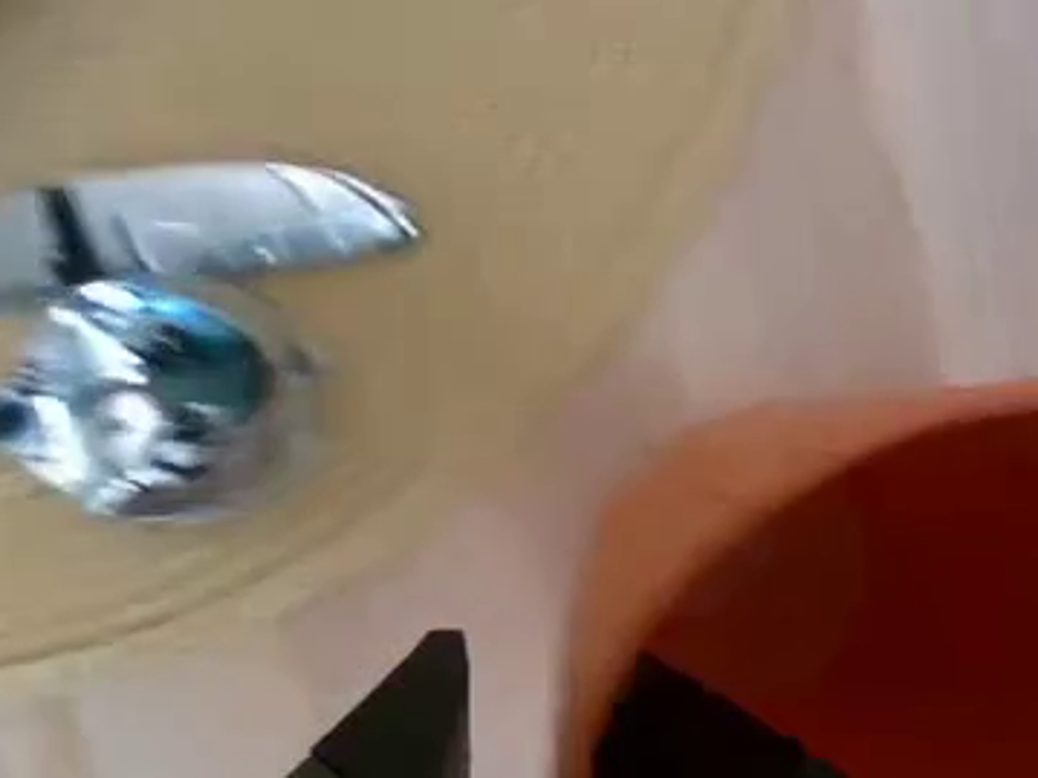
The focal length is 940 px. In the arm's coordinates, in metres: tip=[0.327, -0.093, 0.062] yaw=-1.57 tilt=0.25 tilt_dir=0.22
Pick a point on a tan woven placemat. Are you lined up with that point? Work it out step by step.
Tan woven placemat: at (481, 169)
Where the gripper would land: (523, 576)
Gap right in the image ≈ -0.008 m
Gap up in the image ≈ 0.073 m
Image right, in the arm's axes = (cos(yaw), sin(yaw)) = (cos(-1.57), sin(-1.57)) = (0.001, -1.000)
Image up, in the arm's axes = (-sin(yaw), cos(yaw)) = (1.000, 0.001)
Move = gap right × image right + gap up × image up = -0.008 × (0.001, -1.000) + 0.073 × (1.000, 0.001) = (0.073, 0.008) m
Goal = tip + move = (0.327, -0.093) + (0.073, 0.008) = (0.400, -0.085) m
Distance to move = √(0.073² + 0.008²) = 0.073 m
Lined up (within 0.02 m)? 0.073 ≥ 0.02, so no
